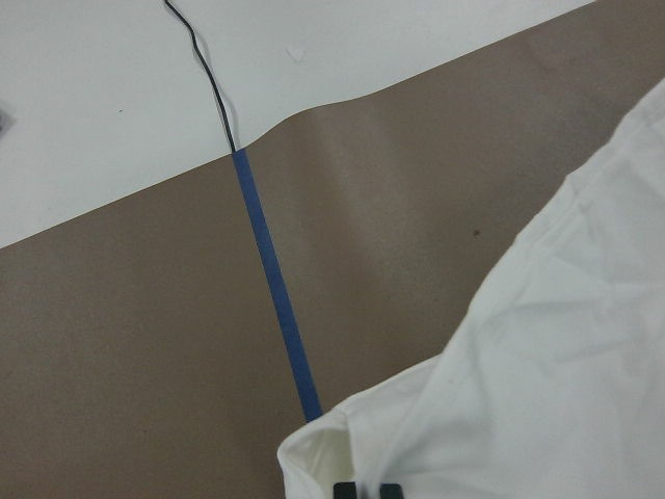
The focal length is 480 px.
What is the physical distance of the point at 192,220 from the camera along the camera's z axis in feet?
1.04

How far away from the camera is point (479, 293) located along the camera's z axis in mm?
220

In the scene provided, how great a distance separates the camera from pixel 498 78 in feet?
0.99

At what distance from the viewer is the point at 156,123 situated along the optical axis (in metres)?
0.48

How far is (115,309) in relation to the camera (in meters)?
0.31

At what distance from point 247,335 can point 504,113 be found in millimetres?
205

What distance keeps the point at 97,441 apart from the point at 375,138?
24.9 centimetres

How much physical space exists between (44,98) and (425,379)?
0.53 metres

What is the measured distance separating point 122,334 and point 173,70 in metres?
0.31

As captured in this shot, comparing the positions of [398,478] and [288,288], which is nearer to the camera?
[398,478]

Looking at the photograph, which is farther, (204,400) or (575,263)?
(204,400)

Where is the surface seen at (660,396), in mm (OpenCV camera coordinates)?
(147, 65, 216)

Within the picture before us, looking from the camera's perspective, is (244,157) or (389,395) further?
(244,157)

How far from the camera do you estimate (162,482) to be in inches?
10.60

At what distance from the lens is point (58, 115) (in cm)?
51.2

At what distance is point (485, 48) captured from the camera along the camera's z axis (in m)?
0.31

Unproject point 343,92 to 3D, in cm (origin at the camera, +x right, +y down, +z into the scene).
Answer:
(1.0, -14.6, 44.1)

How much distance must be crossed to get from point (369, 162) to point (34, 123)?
411mm

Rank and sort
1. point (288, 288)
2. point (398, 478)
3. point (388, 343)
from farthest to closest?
point (288, 288) → point (388, 343) → point (398, 478)

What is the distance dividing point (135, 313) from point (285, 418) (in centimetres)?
11.9

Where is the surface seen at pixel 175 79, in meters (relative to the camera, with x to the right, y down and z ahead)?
(-0.161, -0.176, 0.492)

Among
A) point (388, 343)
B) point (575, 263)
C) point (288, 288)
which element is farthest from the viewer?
point (288, 288)

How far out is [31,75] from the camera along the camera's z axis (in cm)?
54.2
